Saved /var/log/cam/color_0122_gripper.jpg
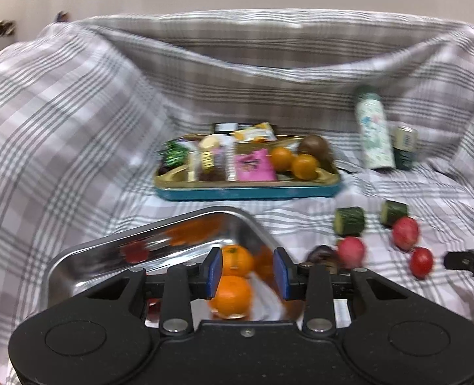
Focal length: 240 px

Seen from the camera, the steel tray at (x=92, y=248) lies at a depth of 22.9 cm.
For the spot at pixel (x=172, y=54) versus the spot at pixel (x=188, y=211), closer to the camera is the spot at pixel (x=188, y=211).
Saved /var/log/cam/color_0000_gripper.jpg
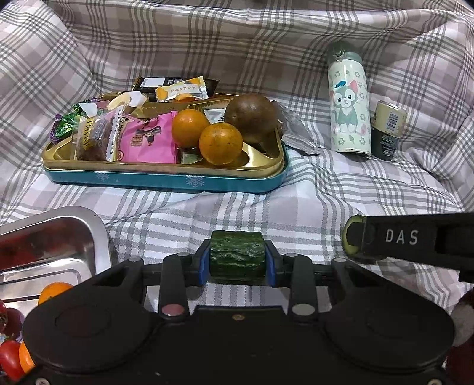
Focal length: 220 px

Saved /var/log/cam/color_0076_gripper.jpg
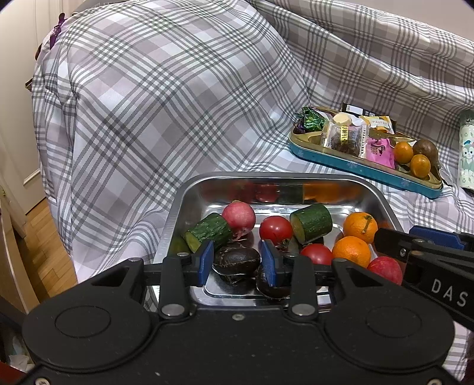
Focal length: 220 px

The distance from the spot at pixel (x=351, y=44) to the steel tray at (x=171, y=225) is 52.1 cm.
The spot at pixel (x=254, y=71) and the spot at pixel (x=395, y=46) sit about 33.6 cm from each other.
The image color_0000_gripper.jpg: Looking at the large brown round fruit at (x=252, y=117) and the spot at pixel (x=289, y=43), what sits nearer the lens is the large brown round fruit at (x=252, y=117).
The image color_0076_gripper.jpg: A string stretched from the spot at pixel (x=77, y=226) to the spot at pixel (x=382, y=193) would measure 39.6 cm.
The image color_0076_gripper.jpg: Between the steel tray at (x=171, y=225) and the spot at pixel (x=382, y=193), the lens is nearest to the steel tray at (x=171, y=225).
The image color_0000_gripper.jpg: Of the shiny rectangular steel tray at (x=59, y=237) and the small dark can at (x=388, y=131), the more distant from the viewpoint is the small dark can.
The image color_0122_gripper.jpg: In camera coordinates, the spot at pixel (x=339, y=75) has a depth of 41.3 cm.
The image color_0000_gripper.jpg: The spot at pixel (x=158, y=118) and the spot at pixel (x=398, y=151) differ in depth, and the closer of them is the spot at pixel (x=158, y=118).
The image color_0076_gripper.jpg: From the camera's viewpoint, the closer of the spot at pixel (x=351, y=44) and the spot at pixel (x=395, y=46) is the spot at pixel (x=395, y=46).
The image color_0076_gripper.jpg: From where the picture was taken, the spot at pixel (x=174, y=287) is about 7.2 cm away.
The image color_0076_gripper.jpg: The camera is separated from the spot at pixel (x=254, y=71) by 34.9 cm.
